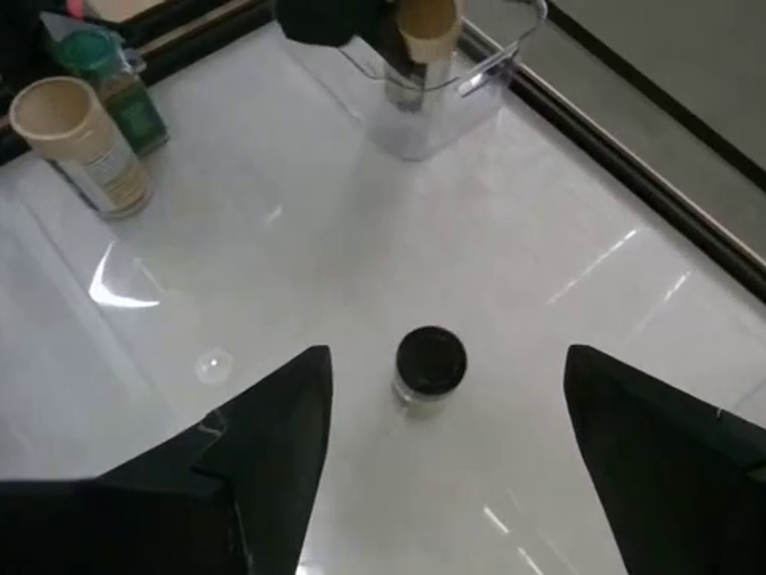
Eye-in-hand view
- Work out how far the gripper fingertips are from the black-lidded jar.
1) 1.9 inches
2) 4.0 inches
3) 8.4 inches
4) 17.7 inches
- 3
